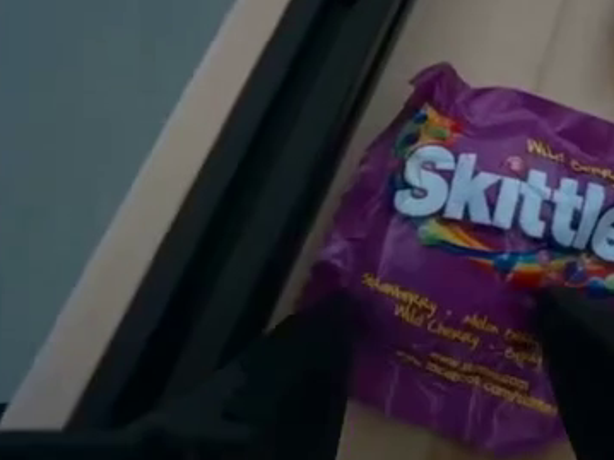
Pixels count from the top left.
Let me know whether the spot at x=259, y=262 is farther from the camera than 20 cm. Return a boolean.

False

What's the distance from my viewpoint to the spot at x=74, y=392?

About 11.6 cm from the camera.

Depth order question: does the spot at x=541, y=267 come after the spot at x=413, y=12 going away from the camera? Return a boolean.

False

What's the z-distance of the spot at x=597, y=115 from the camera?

11.5 cm or so.

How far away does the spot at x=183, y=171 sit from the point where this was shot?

Estimated at 12.2 cm.

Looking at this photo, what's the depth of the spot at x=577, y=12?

12.2 cm or so.

